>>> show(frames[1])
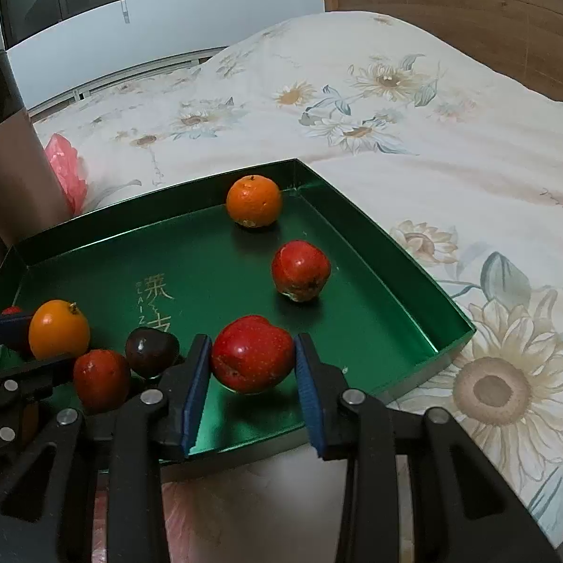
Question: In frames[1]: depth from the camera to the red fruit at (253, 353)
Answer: The range from the camera to the red fruit at (253, 353) is 4.0 inches.

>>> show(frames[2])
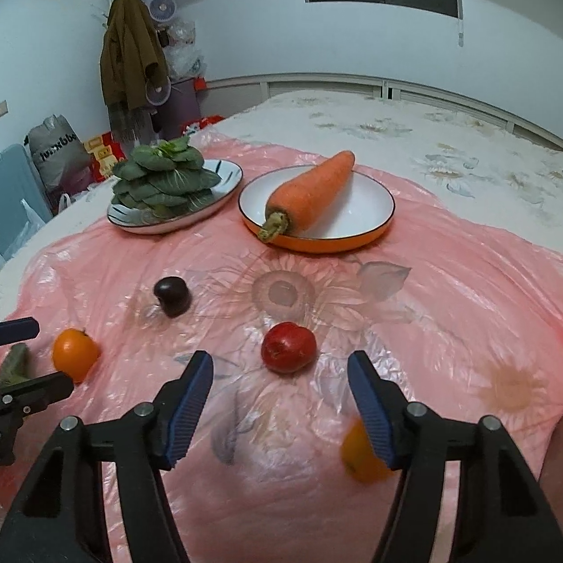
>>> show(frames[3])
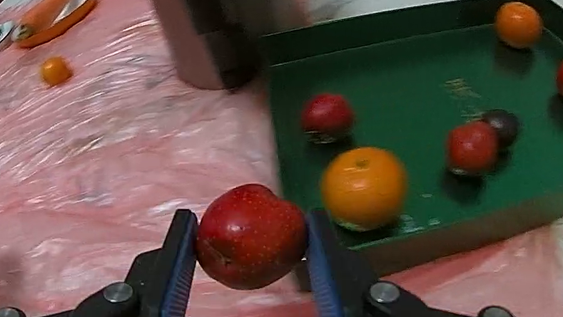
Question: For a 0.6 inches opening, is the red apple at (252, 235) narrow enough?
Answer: no

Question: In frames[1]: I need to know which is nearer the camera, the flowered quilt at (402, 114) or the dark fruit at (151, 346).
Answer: Of the flowered quilt at (402, 114) and the dark fruit at (151, 346), the camera is closer to the dark fruit.

